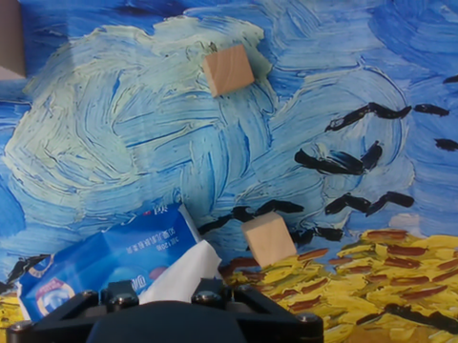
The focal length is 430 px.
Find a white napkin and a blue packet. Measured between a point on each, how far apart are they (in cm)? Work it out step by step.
White napkin: at (196, 266), depth: about 28.5 cm
Blue packet: at (130, 252), depth: about 31.6 cm
Offset across the image: about 4.7 cm
Depth offset = 31.6 - 28.5 = 3.1 cm
Total distance = sqrt(offset across the image^2 + depth offset^2) = sqrt(4.7^2 + 3.1^2) = 5.6 cm
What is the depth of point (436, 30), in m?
0.350
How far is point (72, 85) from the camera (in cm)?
34.5
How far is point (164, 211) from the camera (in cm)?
32.8
